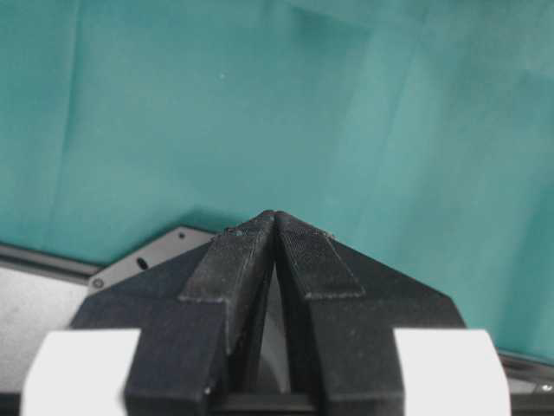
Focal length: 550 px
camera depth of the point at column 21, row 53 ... 0.36 m
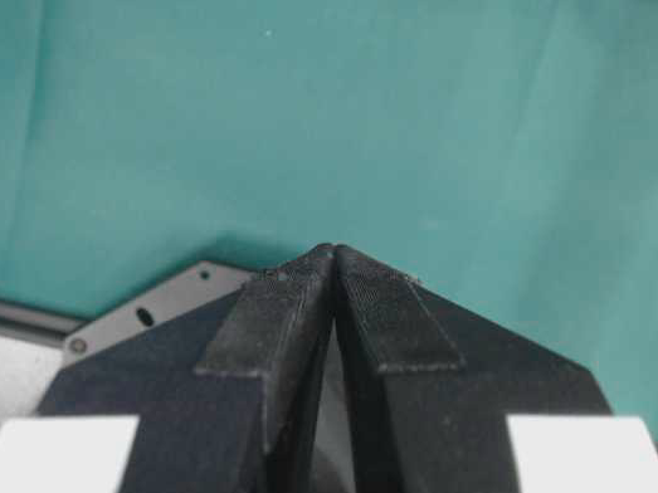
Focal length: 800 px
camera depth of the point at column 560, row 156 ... 0.39 m
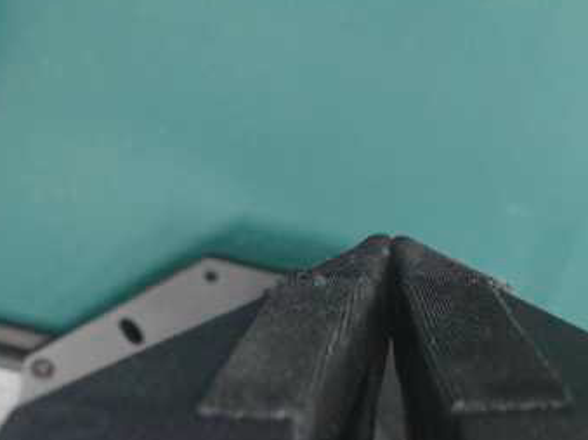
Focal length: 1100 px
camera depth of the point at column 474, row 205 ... 0.45 m
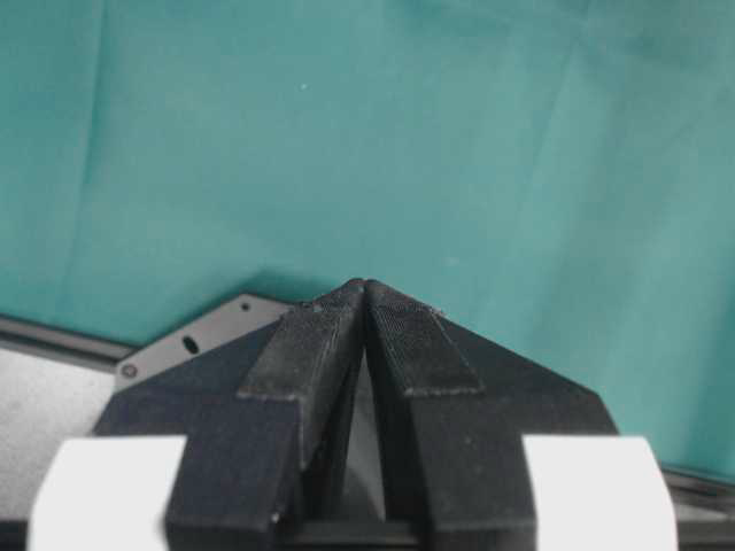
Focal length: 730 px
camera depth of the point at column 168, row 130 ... 0.36 m
